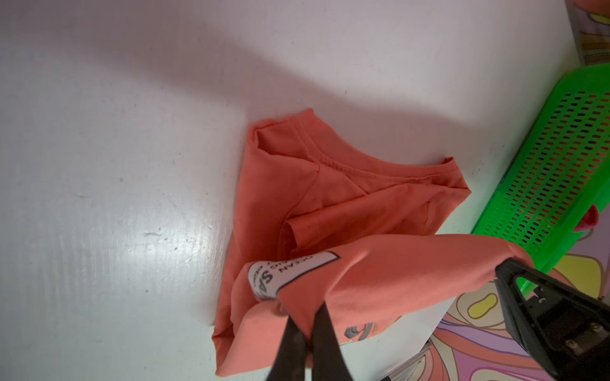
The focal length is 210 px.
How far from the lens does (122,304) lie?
129 millimetres

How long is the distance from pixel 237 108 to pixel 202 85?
18mm

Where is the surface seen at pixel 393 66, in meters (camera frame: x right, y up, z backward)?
(0.063, 0.081, -0.153)

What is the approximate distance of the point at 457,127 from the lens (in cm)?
22.9

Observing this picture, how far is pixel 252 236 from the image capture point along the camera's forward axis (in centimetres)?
14.6

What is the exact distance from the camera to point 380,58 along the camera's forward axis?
0.475 feet

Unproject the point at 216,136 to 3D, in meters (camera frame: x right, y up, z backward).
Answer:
(-0.048, 0.026, -0.115)

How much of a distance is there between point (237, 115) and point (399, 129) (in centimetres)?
13.6

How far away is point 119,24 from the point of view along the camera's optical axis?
8.2cm

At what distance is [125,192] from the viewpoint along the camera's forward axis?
10.6 centimetres

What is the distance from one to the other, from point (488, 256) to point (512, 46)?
0.20 m

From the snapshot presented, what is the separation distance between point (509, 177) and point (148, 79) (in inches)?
18.51

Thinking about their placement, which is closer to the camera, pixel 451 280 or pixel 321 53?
pixel 321 53

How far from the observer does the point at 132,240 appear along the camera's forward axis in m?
0.12

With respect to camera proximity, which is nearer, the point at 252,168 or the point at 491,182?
the point at 252,168

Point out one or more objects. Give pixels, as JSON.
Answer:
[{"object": "t-shirt", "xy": [379, 273]}]

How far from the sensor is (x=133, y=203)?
109 mm

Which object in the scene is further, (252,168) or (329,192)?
(329,192)
